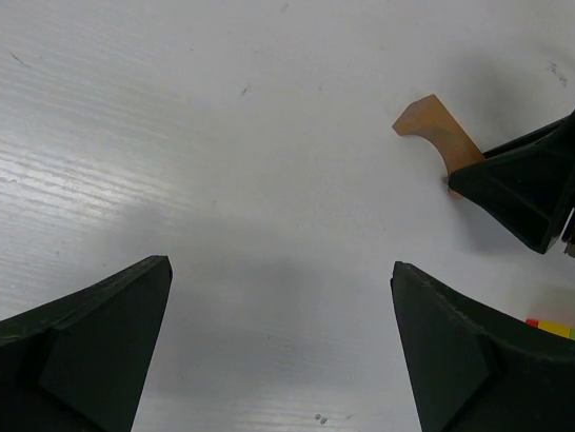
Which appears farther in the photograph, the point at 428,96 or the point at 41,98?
the point at 428,96

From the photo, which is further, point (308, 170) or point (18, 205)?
point (308, 170)

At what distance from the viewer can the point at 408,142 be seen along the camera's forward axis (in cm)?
29.1

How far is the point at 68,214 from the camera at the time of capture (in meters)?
0.215

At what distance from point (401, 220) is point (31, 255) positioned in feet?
0.735

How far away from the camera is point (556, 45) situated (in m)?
0.346

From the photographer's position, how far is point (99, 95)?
222 mm

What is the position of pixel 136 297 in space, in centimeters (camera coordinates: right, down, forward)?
(-4.4, 2.4, 12.2)

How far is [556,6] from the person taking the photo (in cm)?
34.7

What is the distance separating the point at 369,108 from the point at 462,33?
10.6cm

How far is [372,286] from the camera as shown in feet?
0.913

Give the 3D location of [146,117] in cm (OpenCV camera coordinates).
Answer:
(-7.8, -5.4, 23.0)

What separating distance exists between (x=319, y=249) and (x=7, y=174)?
0.575 ft

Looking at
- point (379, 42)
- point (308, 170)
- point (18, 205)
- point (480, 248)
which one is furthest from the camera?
point (480, 248)

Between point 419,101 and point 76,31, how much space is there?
210 mm

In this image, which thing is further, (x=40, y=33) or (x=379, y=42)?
(x=379, y=42)

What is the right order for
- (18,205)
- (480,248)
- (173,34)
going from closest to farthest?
(18,205) < (173,34) < (480,248)

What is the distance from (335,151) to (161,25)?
4.96 inches

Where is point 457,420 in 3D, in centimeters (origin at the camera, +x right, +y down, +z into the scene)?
(3.7, 4.4, 8.7)

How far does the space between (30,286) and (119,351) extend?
13.1 cm

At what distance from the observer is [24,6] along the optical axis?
0.210 meters

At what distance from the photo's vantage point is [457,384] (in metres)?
0.087

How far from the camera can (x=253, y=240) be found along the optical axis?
0.250 meters
